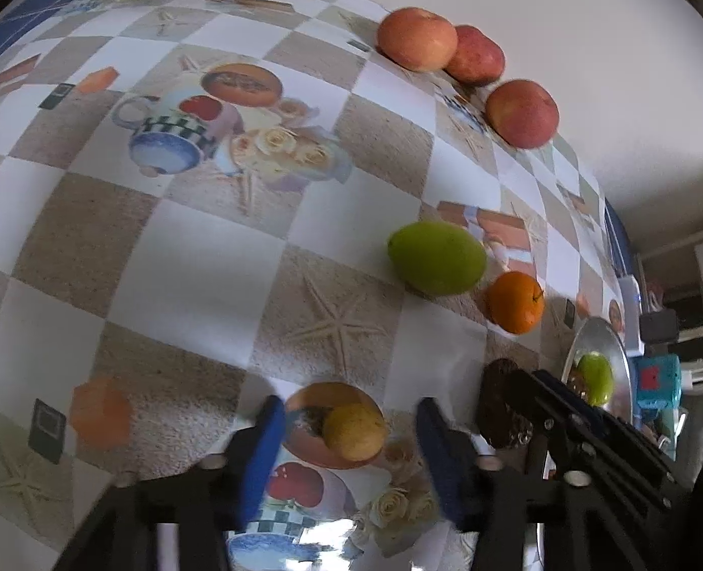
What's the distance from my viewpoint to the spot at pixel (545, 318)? 0.216 meters
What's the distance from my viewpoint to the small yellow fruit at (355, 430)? 0.111 meters
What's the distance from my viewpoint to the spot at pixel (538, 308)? 0.166 meters
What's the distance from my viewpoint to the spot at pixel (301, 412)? 0.124 meters
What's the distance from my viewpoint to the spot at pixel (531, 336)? 0.203 meters
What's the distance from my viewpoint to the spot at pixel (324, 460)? 0.121 meters
